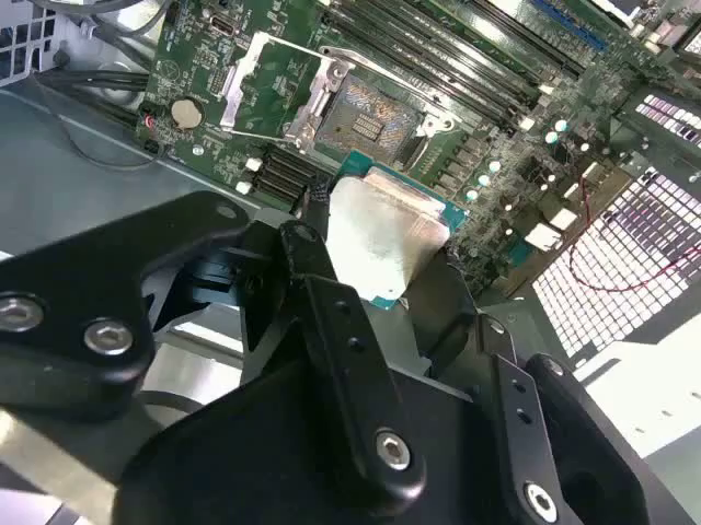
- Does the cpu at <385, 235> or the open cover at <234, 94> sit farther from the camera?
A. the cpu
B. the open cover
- B.
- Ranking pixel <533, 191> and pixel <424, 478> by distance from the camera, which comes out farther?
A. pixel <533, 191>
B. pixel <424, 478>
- A.
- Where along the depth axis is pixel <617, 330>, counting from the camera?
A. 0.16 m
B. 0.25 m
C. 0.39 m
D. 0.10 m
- B.
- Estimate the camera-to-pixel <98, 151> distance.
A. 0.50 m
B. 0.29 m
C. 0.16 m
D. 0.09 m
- B.
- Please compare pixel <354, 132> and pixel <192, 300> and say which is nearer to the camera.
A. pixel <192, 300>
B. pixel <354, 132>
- A.
